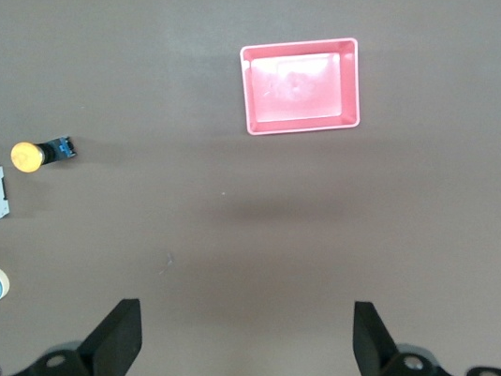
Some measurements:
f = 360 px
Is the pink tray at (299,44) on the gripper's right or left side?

right

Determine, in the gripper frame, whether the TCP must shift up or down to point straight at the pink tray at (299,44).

up

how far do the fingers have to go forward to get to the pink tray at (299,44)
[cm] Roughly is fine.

31

